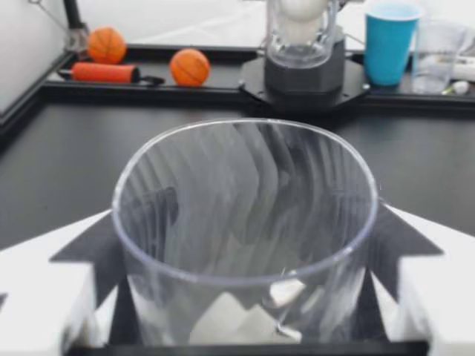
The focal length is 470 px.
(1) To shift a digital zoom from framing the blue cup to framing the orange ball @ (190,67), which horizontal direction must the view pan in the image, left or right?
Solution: left
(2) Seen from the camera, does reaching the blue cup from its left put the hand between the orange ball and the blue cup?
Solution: yes
